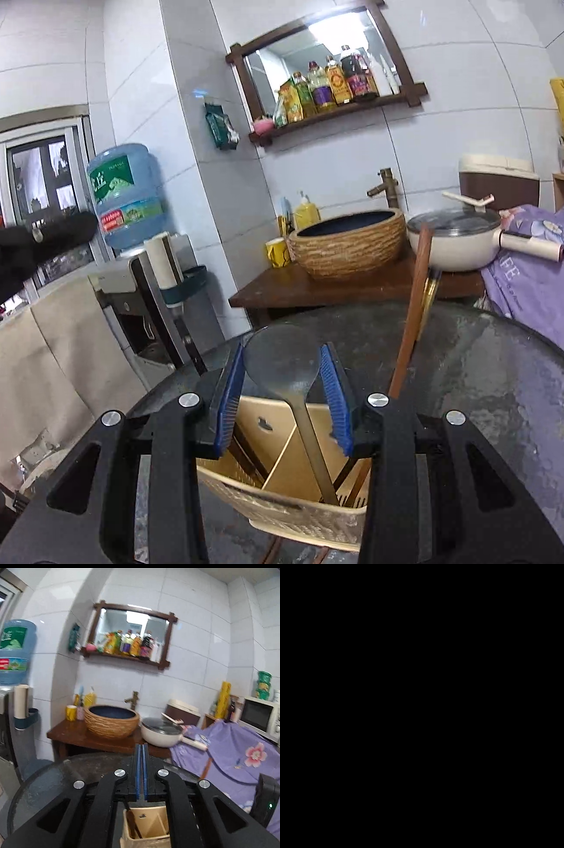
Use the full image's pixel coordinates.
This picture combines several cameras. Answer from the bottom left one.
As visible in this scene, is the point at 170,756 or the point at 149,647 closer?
the point at 170,756

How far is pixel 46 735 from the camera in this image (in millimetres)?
727

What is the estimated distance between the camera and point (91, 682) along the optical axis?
1.085m

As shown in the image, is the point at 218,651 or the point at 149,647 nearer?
the point at 149,647

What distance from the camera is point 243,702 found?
843mm

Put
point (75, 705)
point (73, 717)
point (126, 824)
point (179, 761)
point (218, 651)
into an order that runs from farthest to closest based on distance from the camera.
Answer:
point (218, 651)
point (75, 705)
point (73, 717)
point (179, 761)
point (126, 824)

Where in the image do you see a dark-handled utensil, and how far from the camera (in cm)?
(131,820), 16.5 cm

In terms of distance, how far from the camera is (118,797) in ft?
0.215

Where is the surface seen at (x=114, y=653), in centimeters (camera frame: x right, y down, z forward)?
(-20.6, -43.8, 98.1)

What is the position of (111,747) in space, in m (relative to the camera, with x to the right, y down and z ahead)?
(-0.162, 0.225, 0.712)

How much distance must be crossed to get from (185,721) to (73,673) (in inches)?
38.79

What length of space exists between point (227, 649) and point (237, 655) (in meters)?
0.167

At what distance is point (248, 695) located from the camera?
872 mm

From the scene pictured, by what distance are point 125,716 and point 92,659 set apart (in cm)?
57.9

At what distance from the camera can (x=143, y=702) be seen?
1.169 meters

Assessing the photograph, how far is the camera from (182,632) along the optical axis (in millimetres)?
1071

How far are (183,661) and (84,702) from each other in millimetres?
954

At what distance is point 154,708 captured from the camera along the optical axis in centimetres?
118.8
